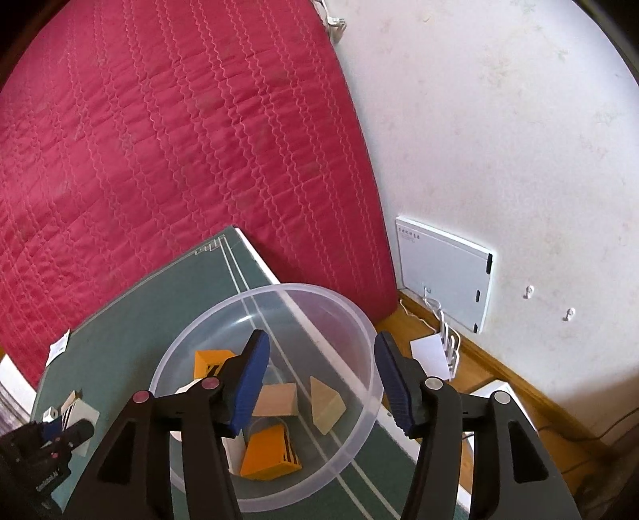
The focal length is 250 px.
The white wall at (499, 140) appears at a camera distance of 14.8in.
The bowl at (362, 320) appears at a camera distance of 7.7in.
distance from the orange striped block at (272, 456) to the white wall at (499, 140) is roughly 25.0in
